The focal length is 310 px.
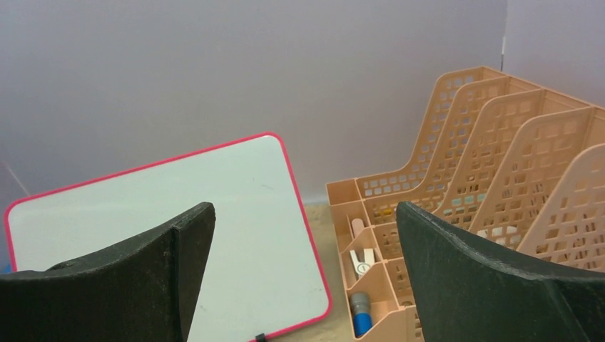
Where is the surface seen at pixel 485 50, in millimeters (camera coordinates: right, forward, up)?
(325, 562, 230)

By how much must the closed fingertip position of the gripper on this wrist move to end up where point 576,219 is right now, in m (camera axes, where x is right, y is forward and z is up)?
(0.280, 0.168, -0.029)

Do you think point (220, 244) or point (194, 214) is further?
point (220, 244)

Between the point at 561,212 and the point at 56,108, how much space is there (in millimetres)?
939

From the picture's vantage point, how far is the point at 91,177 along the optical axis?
0.793m

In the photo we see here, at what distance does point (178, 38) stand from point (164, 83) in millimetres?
100

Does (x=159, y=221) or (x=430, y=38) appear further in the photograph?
(x=430, y=38)

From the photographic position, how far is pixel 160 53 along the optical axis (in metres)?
0.615

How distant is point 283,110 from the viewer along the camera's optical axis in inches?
25.76

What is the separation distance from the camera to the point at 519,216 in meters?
0.423

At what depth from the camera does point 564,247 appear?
341mm

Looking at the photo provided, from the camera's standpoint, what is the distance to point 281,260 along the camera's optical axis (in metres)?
0.463

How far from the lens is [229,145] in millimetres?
485

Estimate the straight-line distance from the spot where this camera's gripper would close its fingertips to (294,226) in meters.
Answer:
0.330

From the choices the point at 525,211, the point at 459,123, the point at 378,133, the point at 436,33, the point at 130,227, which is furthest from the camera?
the point at 378,133

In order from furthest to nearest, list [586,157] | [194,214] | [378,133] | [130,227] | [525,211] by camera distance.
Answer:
[378,133], [130,227], [525,211], [586,157], [194,214]

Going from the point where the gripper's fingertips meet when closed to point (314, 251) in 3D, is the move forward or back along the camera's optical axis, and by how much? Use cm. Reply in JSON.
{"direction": "forward", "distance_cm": 32.1}

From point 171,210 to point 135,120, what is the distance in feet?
1.145

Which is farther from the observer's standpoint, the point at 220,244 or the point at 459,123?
the point at 459,123

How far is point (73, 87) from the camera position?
2.190 feet

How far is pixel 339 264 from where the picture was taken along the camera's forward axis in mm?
576

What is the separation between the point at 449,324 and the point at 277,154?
1.350ft

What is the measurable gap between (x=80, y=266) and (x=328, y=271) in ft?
1.720

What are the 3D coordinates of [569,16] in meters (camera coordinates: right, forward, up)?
(0.326, 0.383, 0.199)

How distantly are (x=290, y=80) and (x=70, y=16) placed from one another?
0.444m

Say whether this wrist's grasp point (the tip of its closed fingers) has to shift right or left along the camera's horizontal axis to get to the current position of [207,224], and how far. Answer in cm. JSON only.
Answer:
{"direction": "left", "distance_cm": 4.4}

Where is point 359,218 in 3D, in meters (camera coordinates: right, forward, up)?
(0.100, 0.600, -0.081)
